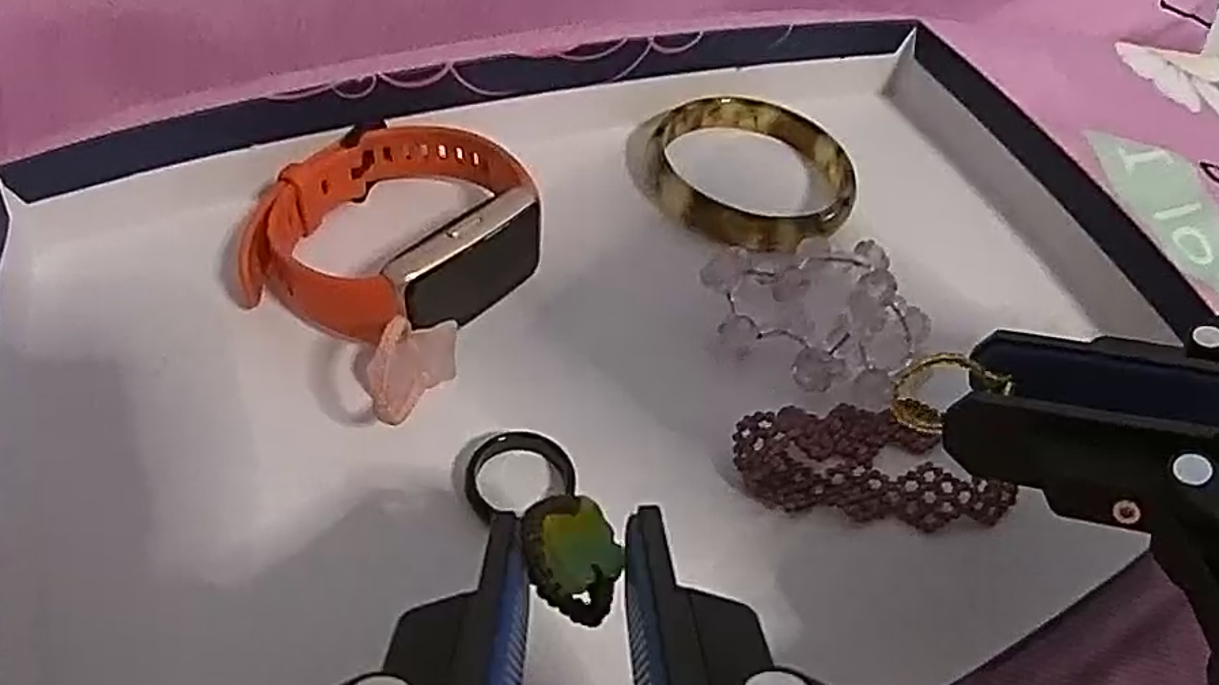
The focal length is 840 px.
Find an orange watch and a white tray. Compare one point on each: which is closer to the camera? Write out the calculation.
Orange watch: at (484, 252), depth ≈ 18.3 cm
White tray: at (174, 522), depth ≈ 15.4 cm
Comparison: 15.4 < 18.3
Closer: white tray
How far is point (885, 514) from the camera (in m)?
0.170
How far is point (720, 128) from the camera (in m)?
0.257
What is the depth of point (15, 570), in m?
0.134
